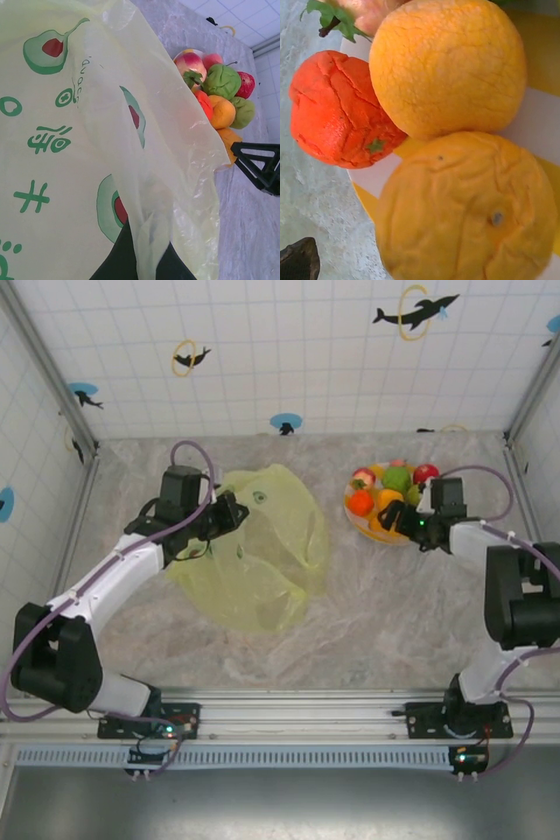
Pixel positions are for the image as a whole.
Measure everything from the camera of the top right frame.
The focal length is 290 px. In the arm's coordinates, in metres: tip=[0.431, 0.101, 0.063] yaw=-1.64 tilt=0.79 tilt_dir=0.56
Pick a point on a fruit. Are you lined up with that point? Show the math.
Fruit: pixel (467, 224)
Where the gripper would land, going straight down: (457, 252)
Gap right in the picture ~ 0.008 m
Gap up in the picture ~ 0.011 m
Picture right, in the arm's axes = (cos(yaw), sin(yaw)) = (cos(-1.64), sin(-1.64)) = (-0.069, -0.998)
Picture up, in the arm's axes = (-sin(yaw), cos(yaw)) = (0.998, -0.069)
Move = gap right * picture right + gap up * picture up = 0.008 * (-0.069, -0.998) + 0.011 * (0.998, -0.069) = (0.010, -0.009) m
Goal = tip + move = (0.431, 0.101) + (0.010, -0.009) = (0.441, 0.092) m
Distance to move = sqrt(0.010**2 + (-0.009)**2) = 0.013 m
Lined up (within 0.02 m)? 0.013 < 0.02, so yes
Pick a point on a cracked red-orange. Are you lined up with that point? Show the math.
Cracked red-orange: pixel (339, 111)
Where the gripper would land, going straight down: (457, 252)
Gap right in the picture ~ -0.058 m
Gap up in the picture ~ 0.057 m
Picture right, in the arm's axes = (cos(yaw), sin(yaw)) = (cos(-1.64), sin(-1.64)) = (-0.069, -0.998)
Picture up, in the arm's axes = (-sin(yaw), cos(yaw)) = (0.998, -0.069)
Move = gap right * picture right + gap up * picture up = -0.058 * (-0.069, -0.998) + 0.057 * (0.998, -0.069) = (0.061, 0.054) m
Goal = tip + move = (0.431, 0.101) + (0.061, 0.054) = (0.492, 0.155) m
Distance to move = sqrt(0.061**2 + 0.054**2) = 0.081 m
Lined up (within 0.02 m)? 0.081 >= 0.02, so no
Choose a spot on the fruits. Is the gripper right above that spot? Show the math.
Fruits: pixel (448, 60)
Where the gripper would land, going straight down: (457, 252)
Gap right in the picture ~ 0.004 m
Gap up in the picture ~ 0.062 m
Picture right, in the arm's axes = (cos(yaw), sin(yaw)) = (cos(-1.64), sin(-1.64)) = (-0.069, -0.998)
Picture up, in the arm's axes = (-sin(yaw), cos(yaw)) = (0.998, -0.069)
Move = gap right * picture right + gap up * picture up = 0.004 * (-0.069, -0.998) + 0.062 * (0.998, -0.069) = (0.062, -0.008) m
Goal = tip + move = (0.431, 0.101) + (0.062, -0.008) = (0.493, 0.093) m
Distance to move = sqrt(0.062**2 + (-0.008)**2) = 0.063 m
Lined up (within 0.02 m)? 0.063 >= 0.02, so no
